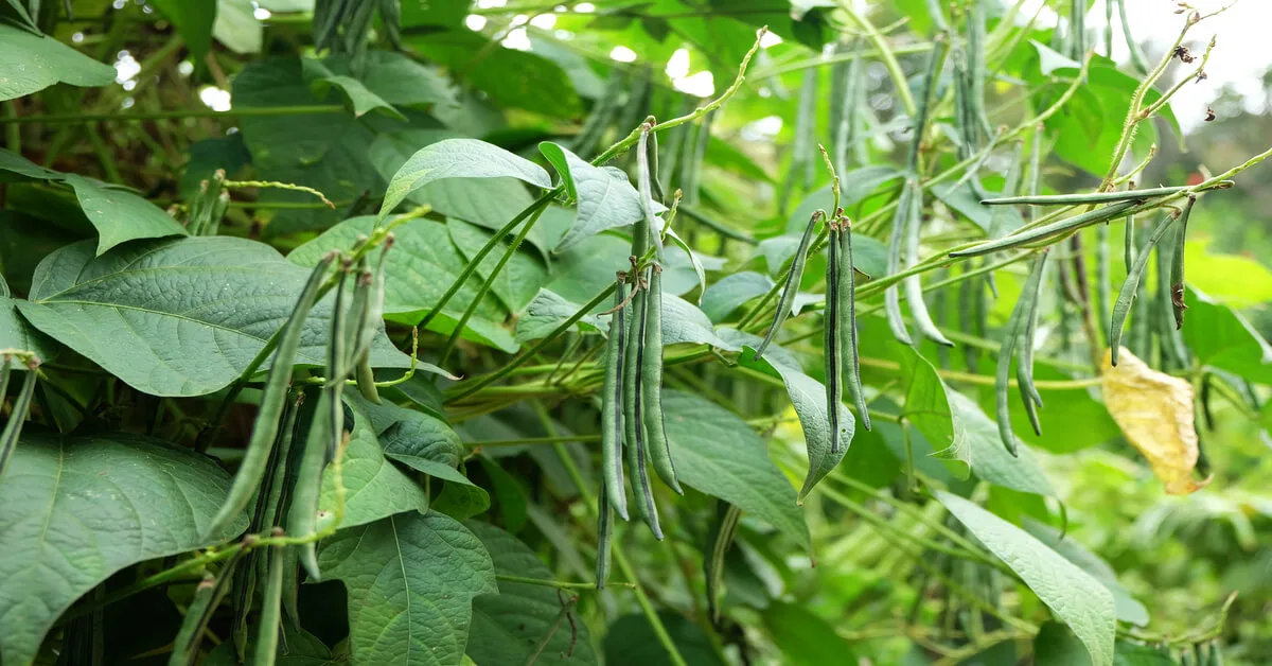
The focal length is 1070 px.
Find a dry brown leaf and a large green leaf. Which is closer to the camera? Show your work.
Dry brown leaf: at (1153, 418), depth ~ 48.7 cm
Large green leaf: at (178, 310), depth ~ 34.4 cm
Comparison: 34.4 < 48.7
Closer: large green leaf
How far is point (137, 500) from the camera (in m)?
0.29
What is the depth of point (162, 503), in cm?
29.5
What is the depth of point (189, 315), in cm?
34.2
